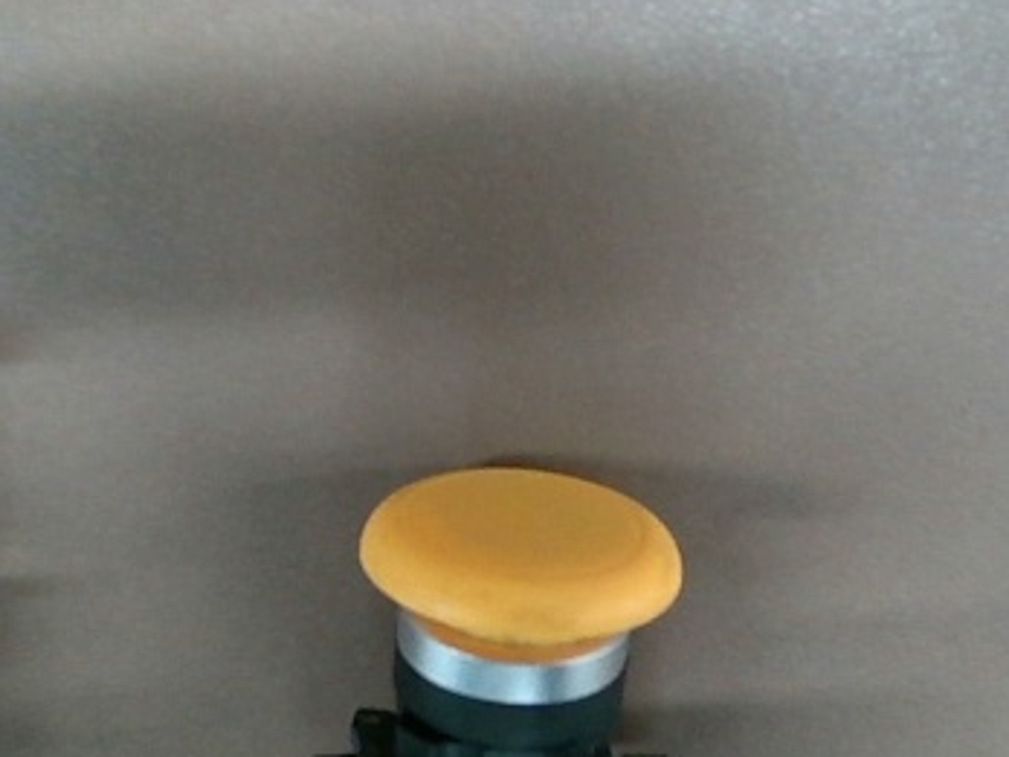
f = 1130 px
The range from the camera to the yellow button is 13.5 cm.
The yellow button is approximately 3.9 cm in width.
